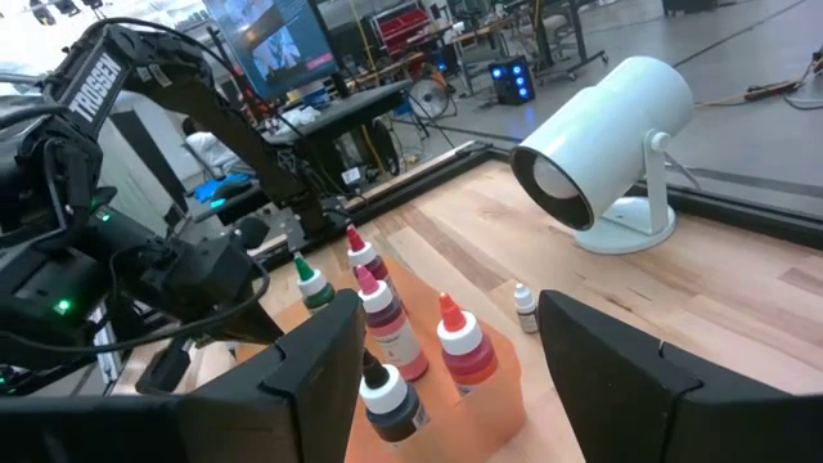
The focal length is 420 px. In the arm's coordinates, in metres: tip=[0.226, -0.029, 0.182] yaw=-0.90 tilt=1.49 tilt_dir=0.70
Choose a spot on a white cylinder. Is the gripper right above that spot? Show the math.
White cylinder: at (589, 139)
Where the gripper would land: below the picture
Offset right in the picture ≈ 0.133 m
Offset up in the picture ≈ 0.284 m
Picture right, in the arm's axes = (cos(yaw), sin(yaw)) = (cos(-0.90), sin(-0.90)) = (0.622, -0.783)
Picture up, in the arm's axes = (-sin(yaw), cos(yaw)) = (0.783, 0.622)
Move = offset right × picture right + offset up × picture up = 0.133 × (0.622, -0.783) + 0.284 × (0.783, 0.622) = (0.305, 0.073) m
Goal = tip + move = (0.226, -0.029) + (0.305, 0.073) = (0.531, 0.044) m
Distance to move = √(0.305² + 0.073²) = 0.314 m
Lined up (within 0.02 m)? 0.314 ≥ 0.02, so no
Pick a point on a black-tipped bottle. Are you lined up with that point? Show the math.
Black-tipped bottle: at (395, 412)
Where the gripper would land: below the picture
Offset right in the picture ≈ -0.067 m
Offset up in the picture ≈ 0.091 m
Picture right, in the arm's axes = (cos(yaw), sin(yaw)) = (cos(-0.90), sin(-0.90)) = (0.622, -0.783)
Picture up, in the arm's axes = (-sin(yaw), cos(yaw)) = (0.783, 0.622)
Move = offset right × picture right + offset up × picture up = -0.067 × (0.622, -0.783) + 0.091 × (0.783, 0.622) = (0.030, 0.109) m
Goal = tip + move = (0.226, -0.029) + (0.030, 0.109) = (0.256, 0.080) m
Distance to move = √(0.030² + 0.109²) = 0.113 m
Lined up (within 0.02 m)? 0.113 ≥ 0.02, so no
